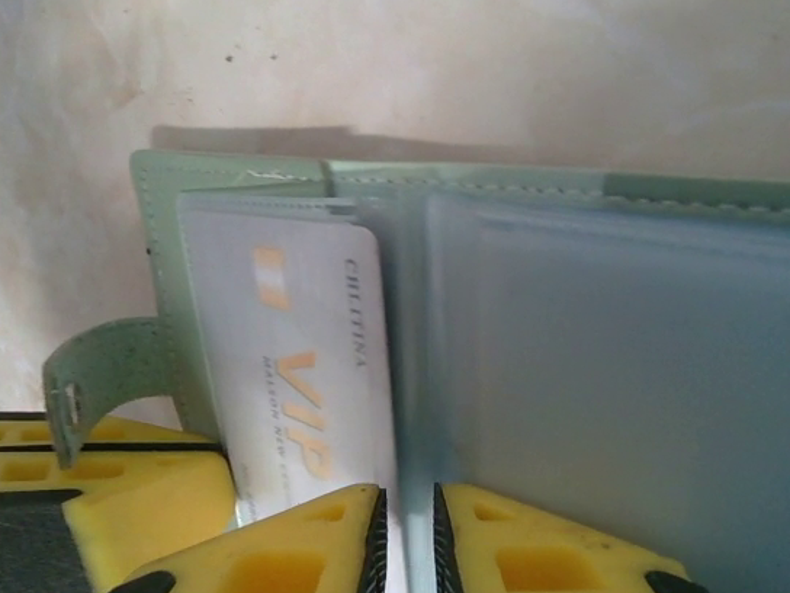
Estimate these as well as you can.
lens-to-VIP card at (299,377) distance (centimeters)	10.6
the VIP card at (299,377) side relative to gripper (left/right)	left
